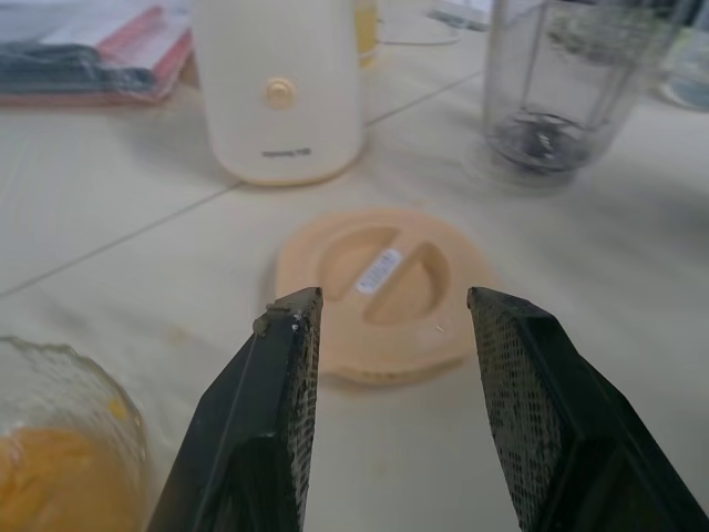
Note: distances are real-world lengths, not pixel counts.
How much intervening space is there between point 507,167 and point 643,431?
1.058ft

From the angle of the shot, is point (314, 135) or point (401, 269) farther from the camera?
point (314, 135)

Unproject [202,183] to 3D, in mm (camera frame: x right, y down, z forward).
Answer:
(-127, -67, 355)

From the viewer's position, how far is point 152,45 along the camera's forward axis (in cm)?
44.8

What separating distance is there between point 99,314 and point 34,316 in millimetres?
40

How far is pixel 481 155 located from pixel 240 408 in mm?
363

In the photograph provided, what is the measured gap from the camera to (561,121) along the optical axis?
31.7 centimetres

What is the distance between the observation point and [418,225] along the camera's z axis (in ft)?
0.949

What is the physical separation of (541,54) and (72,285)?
335mm

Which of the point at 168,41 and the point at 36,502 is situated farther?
the point at 168,41

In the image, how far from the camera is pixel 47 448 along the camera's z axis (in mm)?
186

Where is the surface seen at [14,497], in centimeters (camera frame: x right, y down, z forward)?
(-13.7, 9.3, 17.2)

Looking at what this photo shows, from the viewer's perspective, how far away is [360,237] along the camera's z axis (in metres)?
0.284

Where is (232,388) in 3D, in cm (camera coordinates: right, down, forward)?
(-1.9, 1.8, 6.5)

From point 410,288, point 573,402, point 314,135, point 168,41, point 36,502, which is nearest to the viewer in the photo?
point 573,402

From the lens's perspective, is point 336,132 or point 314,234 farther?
point 336,132

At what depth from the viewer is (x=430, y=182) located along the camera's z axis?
0.356m

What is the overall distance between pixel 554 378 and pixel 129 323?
0.828ft

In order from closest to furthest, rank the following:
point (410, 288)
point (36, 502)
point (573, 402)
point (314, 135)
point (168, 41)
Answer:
point (573, 402)
point (36, 502)
point (410, 288)
point (314, 135)
point (168, 41)

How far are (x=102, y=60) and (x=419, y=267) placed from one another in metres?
0.383

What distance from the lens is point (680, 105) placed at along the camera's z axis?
0.442 metres

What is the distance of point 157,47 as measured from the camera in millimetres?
449

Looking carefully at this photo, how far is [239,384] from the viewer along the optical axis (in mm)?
65
